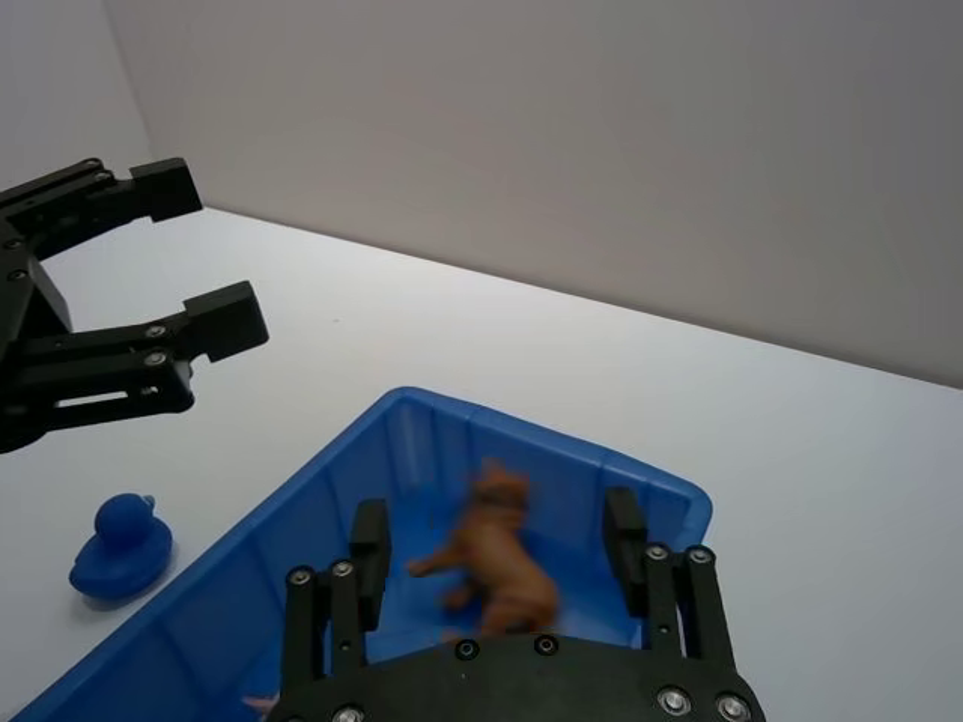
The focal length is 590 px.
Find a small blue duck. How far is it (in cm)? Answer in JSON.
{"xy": [122, 549], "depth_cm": 31.1}
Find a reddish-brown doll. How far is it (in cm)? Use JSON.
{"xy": [497, 569], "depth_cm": 27.8}
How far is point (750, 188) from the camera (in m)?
0.44
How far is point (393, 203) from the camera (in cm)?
63.0
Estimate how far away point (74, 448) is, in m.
0.41
